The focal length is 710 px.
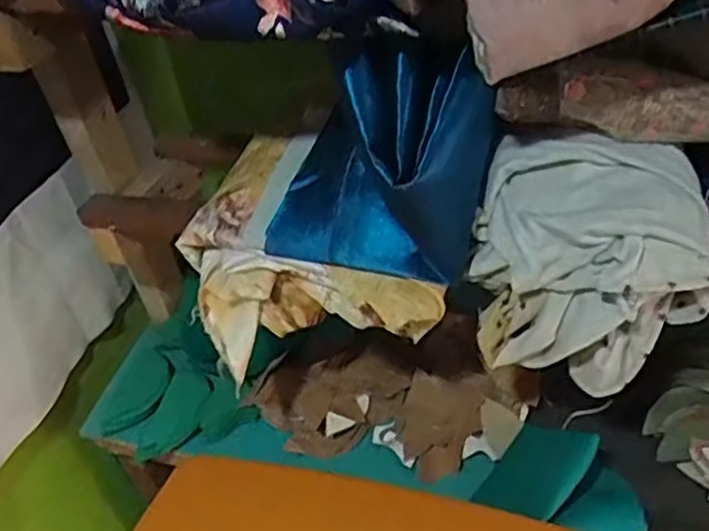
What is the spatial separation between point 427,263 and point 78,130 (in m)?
0.459

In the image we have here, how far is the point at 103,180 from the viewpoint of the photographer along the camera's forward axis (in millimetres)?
836

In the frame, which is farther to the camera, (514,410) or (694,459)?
(514,410)

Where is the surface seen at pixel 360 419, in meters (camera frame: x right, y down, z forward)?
(0.007, 0.177, 0.811)

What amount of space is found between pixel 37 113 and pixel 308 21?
1.400 feet

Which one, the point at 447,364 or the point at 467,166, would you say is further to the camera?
the point at 447,364

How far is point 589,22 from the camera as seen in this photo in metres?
0.459

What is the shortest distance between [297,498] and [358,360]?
0.804 feet

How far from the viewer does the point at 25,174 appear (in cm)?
79.2

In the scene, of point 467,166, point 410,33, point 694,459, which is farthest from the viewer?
point 694,459

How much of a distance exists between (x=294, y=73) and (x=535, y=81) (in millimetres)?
237

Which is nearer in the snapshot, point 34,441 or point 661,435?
point 661,435

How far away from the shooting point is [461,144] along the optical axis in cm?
55.3

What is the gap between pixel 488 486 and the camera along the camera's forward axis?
0.751 m

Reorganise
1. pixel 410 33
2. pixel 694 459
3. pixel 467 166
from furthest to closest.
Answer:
pixel 694 459, pixel 467 166, pixel 410 33

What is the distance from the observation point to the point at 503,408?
78.0 centimetres

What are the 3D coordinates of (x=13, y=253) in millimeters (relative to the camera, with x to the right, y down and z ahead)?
(-387, -13, 808)

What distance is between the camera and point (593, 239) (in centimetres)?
53.4

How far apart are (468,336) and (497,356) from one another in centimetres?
25.0

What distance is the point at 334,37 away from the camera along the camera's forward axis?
0.532 m

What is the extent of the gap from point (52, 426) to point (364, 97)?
647 mm

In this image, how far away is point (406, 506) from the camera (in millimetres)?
605

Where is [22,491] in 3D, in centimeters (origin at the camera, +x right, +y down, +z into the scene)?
(-41.5, 28.2, 89.0)
